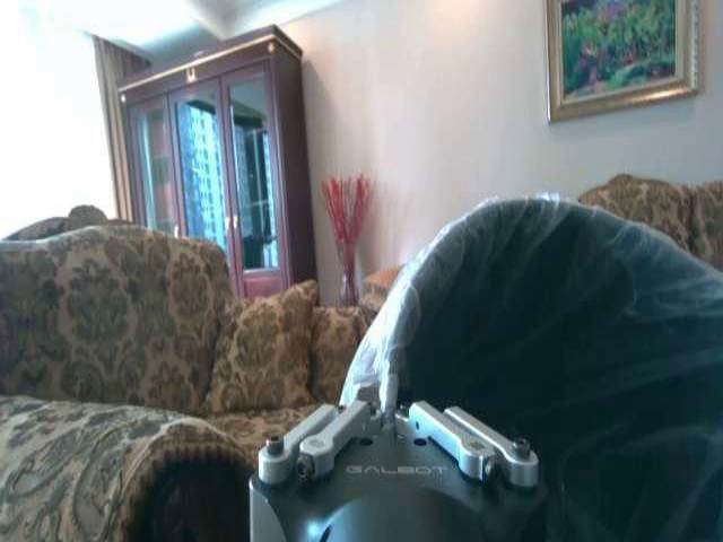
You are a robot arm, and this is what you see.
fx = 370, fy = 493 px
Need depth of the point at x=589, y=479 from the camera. Its depth is about 23 cm.
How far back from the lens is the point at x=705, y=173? It's roughly 218 cm from the lens.
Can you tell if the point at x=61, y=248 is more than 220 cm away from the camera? No.
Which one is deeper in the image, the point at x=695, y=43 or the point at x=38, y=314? I think the point at x=695, y=43.
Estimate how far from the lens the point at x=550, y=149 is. Depth: 245 cm.
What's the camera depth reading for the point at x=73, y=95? The depth is 292 cm.
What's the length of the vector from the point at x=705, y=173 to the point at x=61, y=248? Roughly 316 cm.
